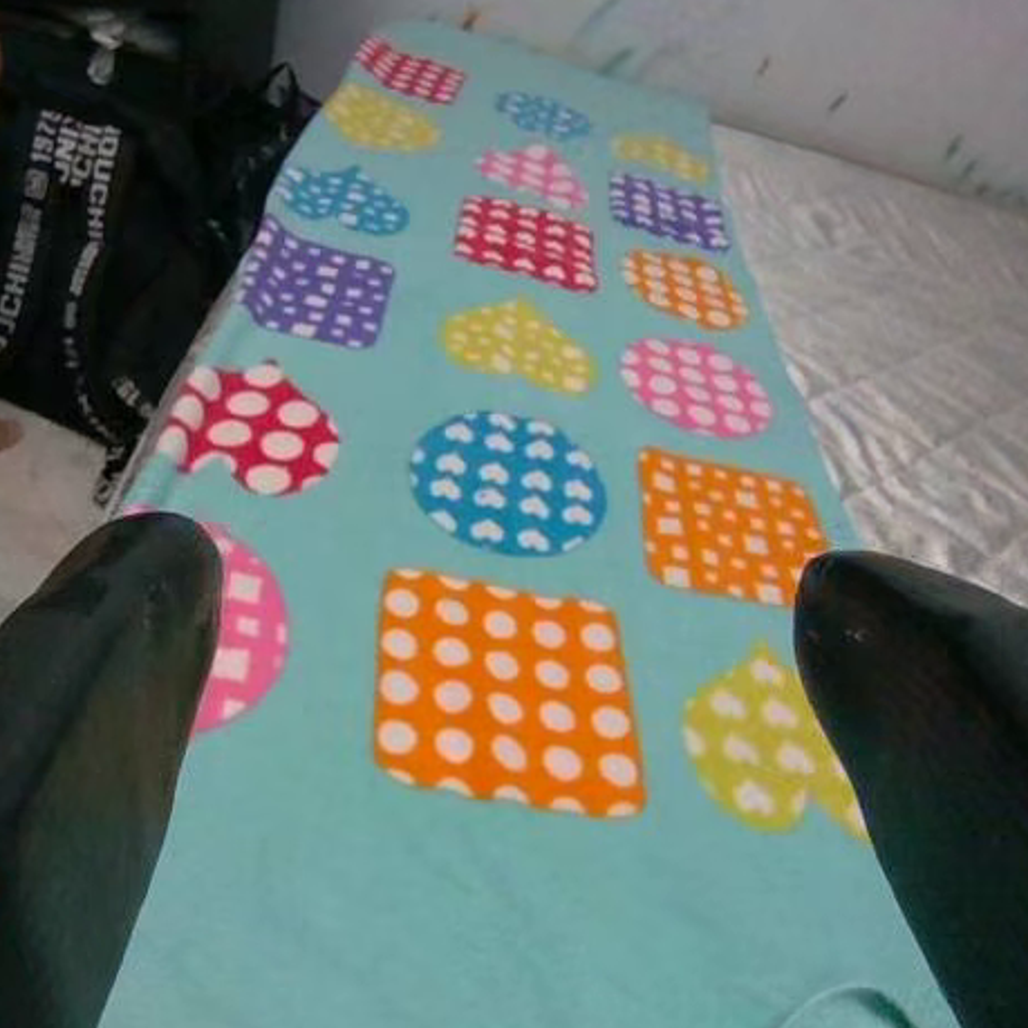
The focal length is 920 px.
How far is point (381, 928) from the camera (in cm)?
36.4
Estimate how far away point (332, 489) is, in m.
0.548
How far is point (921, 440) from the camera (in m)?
0.771
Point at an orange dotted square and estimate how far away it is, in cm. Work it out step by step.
Position in the image: (502, 684)
Edges: (378, 675), (633, 713)
Span in pixels = √((633 - 378)² + (713 - 675)²) = 258 px
True span ≈ 13.4 cm
Depth = focal length × true span / span in pixels = 920 × 13.4 / 258 = 47.8 cm
